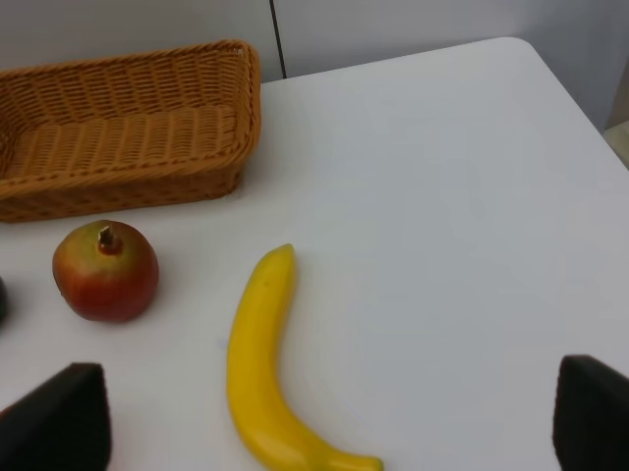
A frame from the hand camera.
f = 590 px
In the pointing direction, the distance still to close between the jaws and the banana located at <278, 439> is 18.4 cm.
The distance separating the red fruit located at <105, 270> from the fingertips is 32.7 cm.
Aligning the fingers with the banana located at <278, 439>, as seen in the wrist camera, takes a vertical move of 17.2 cm down.
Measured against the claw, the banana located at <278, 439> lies left.
